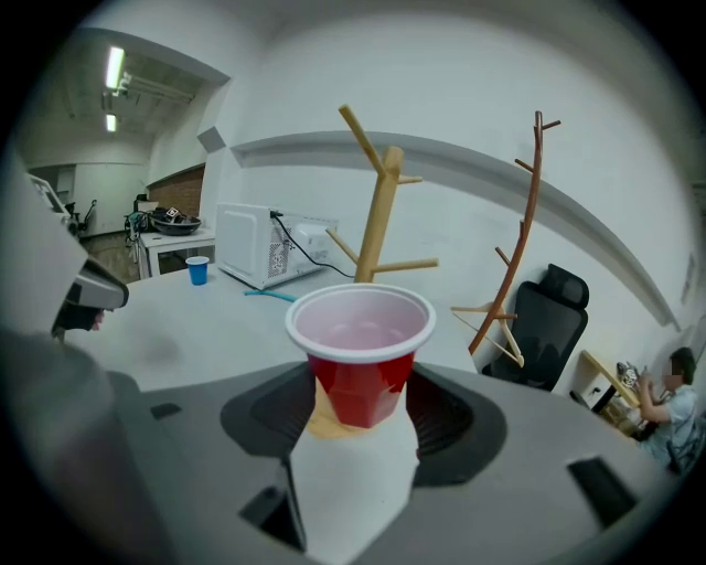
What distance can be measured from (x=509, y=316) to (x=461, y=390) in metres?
0.735

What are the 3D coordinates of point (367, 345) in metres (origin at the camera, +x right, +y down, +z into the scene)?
(0.006, 0.048, 0.115)

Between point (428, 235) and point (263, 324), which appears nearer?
point (263, 324)

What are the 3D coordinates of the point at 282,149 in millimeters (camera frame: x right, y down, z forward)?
(-561, -939, 970)

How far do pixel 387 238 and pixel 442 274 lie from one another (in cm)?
35.7

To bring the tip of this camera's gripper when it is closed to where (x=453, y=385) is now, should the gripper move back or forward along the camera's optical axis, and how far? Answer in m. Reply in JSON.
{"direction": "back", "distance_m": 0.041}

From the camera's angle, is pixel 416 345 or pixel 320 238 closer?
pixel 416 345

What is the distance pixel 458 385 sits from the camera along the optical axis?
0.210ft

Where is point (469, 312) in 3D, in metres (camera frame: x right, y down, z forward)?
(0.562, 0.176, 0.762)

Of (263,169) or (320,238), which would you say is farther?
(263,169)

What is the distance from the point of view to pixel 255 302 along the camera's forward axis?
421 millimetres

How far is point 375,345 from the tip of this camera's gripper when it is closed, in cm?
2.0

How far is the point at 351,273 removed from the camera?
0.945 meters

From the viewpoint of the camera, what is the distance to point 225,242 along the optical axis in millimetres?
471

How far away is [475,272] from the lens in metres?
0.787

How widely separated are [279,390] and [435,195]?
0.953 metres

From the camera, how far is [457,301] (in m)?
0.851

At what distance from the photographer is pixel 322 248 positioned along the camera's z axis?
2.197 feet

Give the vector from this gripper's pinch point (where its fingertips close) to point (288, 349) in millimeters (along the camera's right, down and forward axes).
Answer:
(-138, 90, 202)

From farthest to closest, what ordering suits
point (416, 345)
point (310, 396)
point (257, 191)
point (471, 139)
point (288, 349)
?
point (257, 191) → point (471, 139) → point (288, 349) → point (310, 396) → point (416, 345)

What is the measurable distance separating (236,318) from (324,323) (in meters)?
0.365

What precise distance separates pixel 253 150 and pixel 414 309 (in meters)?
1.697

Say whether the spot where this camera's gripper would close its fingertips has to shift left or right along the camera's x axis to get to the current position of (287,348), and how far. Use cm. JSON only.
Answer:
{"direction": "left", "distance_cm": 14.2}

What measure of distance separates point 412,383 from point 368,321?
5.0 centimetres

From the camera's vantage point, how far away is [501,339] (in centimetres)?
80.2

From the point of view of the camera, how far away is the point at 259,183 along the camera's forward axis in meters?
1.098

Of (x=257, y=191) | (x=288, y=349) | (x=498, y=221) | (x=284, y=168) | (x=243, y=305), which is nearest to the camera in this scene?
(x=288, y=349)
